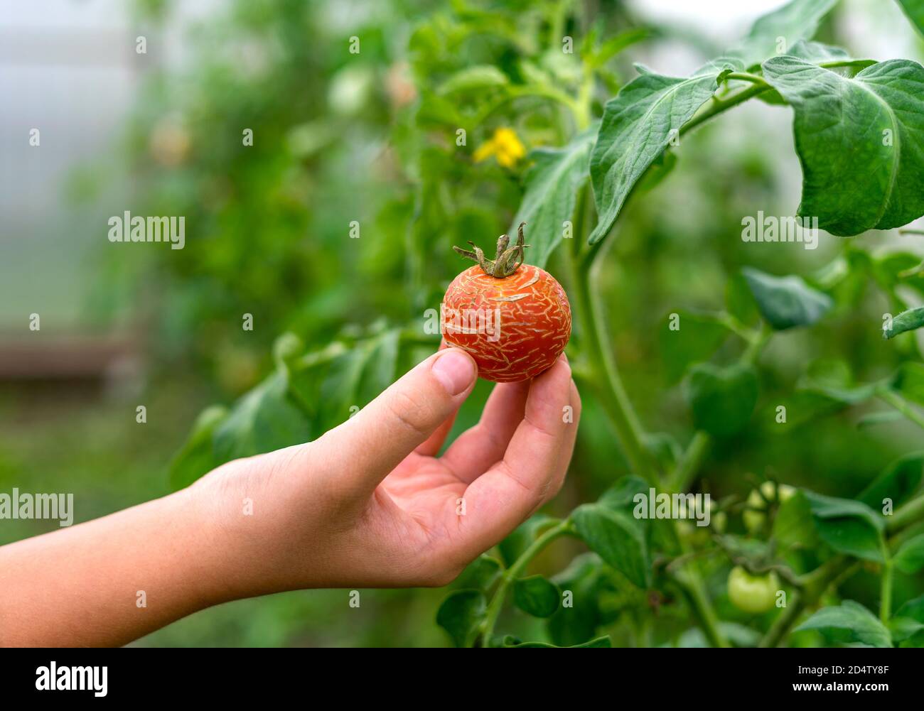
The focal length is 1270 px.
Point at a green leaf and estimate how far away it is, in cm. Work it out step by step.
Location: (643, 133)
Edges: (590, 240), (719, 59)
Size in pixels = sqrt((719 - 590)^2 + (240 - 59)^2) = 222 px
Physical size: about 6.6 cm
Depth = focal length * physical size / size in pixels = 1270 * 6.6 / 222 = 37.8 cm
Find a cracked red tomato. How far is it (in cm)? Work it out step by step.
Location: (507, 314)
Edges: (474, 246), (535, 375)
Size in pixels = sqrt((535 - 474)^2 + (375 - 246)^2) = 143 px
Physical size: about 4.8 cm
Depth = focal length * physical size / size in pixels = 1270 * 4.8 / 143 = 42.6 cm
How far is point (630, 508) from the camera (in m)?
0.459
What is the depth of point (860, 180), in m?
0.359
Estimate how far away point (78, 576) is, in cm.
45.1
